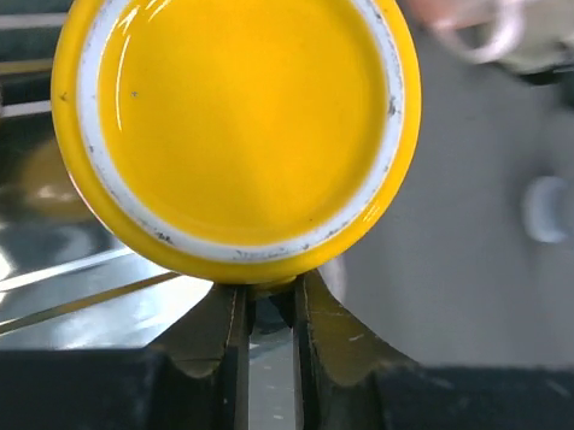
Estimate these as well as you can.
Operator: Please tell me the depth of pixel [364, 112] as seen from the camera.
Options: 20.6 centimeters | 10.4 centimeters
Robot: 10.4 centimeters
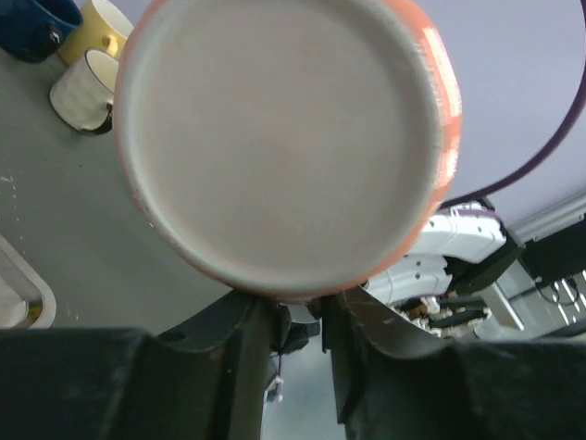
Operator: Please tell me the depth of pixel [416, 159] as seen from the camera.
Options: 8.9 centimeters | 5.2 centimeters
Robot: 8.9 centimeters
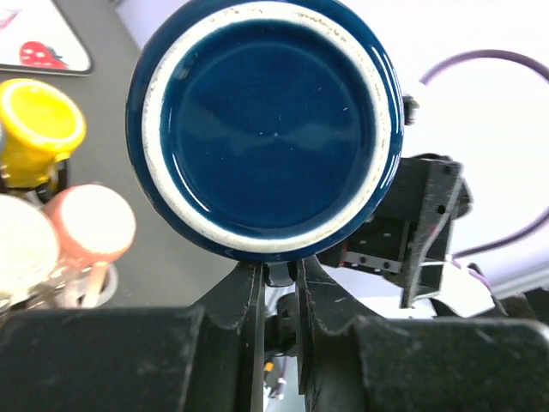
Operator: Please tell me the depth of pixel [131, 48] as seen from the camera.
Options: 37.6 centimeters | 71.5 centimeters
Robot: 71.5 centimeters
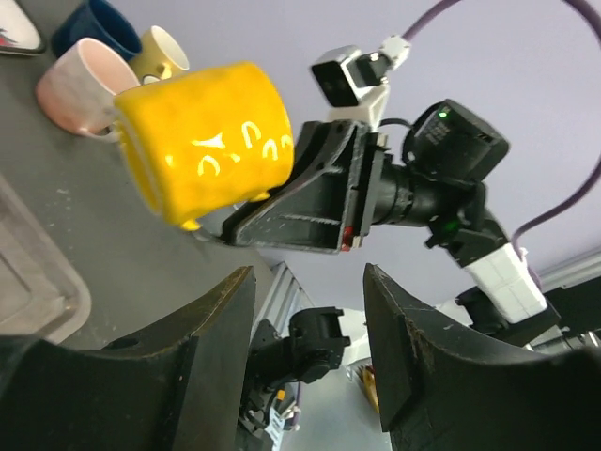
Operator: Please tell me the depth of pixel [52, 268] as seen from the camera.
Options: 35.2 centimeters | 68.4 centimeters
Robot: 35.2 centimeters
